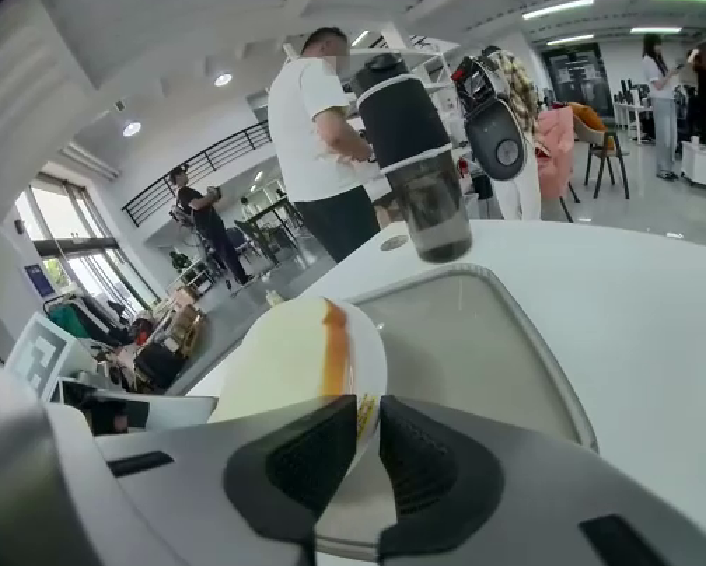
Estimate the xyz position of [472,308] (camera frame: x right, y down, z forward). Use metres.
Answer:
(0.115, 0.024, 0.184)

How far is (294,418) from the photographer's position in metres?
0.075

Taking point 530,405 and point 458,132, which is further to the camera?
point 458,132

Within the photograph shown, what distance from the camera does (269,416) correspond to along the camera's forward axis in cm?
7.5

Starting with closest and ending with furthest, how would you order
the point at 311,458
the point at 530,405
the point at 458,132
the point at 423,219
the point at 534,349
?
the point at 311,458
the point at 530,405
the point at 534,349
the point at 423,219
the point at 458,132

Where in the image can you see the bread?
(292,359)

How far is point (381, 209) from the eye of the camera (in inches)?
71.09

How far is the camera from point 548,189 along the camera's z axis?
46.86 inches

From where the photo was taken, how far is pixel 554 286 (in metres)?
0.155

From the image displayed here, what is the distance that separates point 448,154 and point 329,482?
11.81 inches

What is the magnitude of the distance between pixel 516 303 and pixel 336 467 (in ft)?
0.617

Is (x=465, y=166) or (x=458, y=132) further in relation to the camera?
(x=465, y=166)

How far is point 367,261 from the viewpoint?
0.393 metres

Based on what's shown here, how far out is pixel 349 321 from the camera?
5.26 inches

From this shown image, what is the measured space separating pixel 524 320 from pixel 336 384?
15.7 centimetres

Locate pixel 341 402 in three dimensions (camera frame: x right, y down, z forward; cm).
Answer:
(-0.6, 5.7, 9.2)

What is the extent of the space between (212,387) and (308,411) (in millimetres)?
338

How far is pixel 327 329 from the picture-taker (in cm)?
13.0
